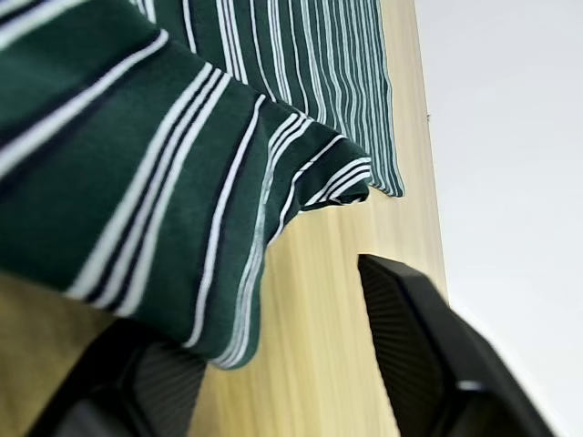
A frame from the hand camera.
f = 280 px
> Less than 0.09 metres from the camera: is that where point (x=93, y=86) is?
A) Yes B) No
A
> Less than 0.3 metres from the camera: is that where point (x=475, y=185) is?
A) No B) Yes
A
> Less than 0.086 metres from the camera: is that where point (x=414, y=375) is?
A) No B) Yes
B
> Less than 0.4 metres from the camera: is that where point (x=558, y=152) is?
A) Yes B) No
B
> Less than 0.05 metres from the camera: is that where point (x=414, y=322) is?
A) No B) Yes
A
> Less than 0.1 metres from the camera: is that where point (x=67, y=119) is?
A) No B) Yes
B
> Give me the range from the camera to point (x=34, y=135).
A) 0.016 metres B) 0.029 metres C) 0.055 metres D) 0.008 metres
C
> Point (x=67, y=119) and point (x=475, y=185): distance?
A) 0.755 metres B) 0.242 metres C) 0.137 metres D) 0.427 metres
A
